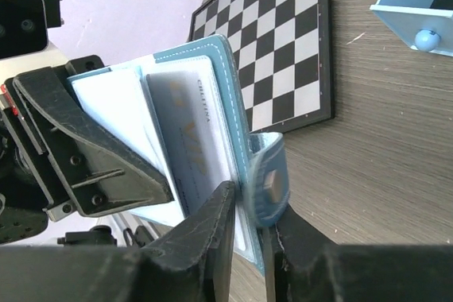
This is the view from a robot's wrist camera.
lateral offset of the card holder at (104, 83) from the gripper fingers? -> left: 78 millimeters
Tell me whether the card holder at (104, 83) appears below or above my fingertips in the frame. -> above
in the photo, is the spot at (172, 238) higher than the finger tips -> no
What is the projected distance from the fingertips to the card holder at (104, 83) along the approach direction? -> about 64 millimeters
